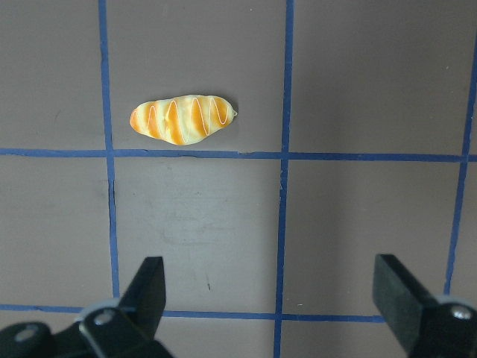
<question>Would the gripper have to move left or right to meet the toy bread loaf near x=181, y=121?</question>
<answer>Left</answer>
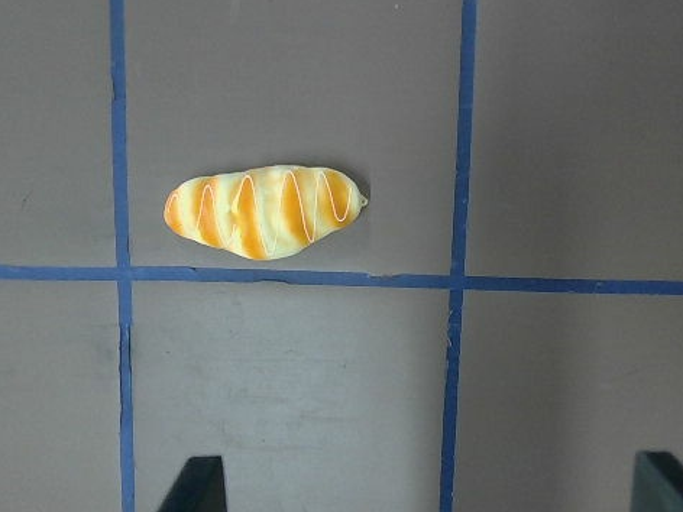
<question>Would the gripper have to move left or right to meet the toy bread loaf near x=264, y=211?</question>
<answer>Left</answer>
